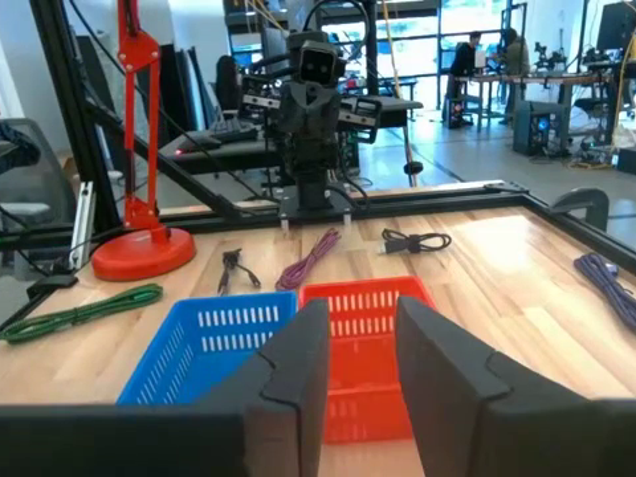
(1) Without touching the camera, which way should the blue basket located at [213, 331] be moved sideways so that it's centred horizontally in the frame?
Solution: Right
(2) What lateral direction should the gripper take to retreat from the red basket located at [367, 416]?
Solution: Left
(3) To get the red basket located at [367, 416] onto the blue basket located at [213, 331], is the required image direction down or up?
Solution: Up
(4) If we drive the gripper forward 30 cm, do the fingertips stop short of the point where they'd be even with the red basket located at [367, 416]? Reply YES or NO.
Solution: NO
